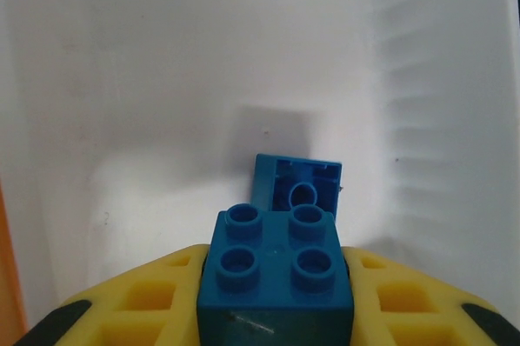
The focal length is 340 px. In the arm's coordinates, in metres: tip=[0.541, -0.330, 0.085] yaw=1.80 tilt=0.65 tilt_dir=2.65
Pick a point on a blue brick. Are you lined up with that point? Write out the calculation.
Blue brick: at (275, 289)
Where the gripper would land if lowered vertically: (213, 223)
Offset right in the image: about -0.012 m, ignoring height (the point only appears right of the landing spot because of the viewpoint)
Offset up in the image: about 0.004 m
Image right, in the arm's axes = (cos(yaw), sin(yaw)) = (cos(1.80), sin(1.80)) = (-0.227, 0.974)
Image up, in the arm's axes = (-sin(yaw), cos(yaw)) = (-0.974, -0.227)
Move = offset right * image right + offset up * image up = -0.012 * (-0.227, 0.974) + 0.004 * (-0.974, -0.227) = (-0.001, -0.013) m
New position = tip + move = (0.541, -0.330) + (-0.001, -0.013) = (0.540, -0.343) m
Distance to move = sqrt((-0.001)^2 + (-0.013)^2) = 0.013 m
Lined up (within 0.02 m)? 0.013 < 0.02, so yes
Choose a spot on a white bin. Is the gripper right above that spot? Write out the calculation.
White bin: at (169, 55)
Where the gripper would land if lowered vertically: (213, 223)
Offset right in the image: about -0.020 m
Offset up in the image: about 0.068 m
Image right, in the arm's axes = (cos(yaw), sin(yaw)) = (cos(1.80), sin(1.80)) = (-0.227, 0.974)
Image up, in the arm's axes = (-sin(yaw), cos(yaw)) = (-0.974, -0.227)
Move = offset right * image right + offset up * image up = -0.020 * (-0.227, 0.974) + 0.068 * (-0.974, -0.227) = (-0.062, -0.035) m
New position = tip + move = (0.541, -0.330) + (-0.062, -0.035) = (0.479, -0.365) m
Distance to move = sqrt((-0.062)^2 + (-0.035)^2) = 0.071 m
Lined up (within 0.02 m)? 0.071 >= 0.02, so no
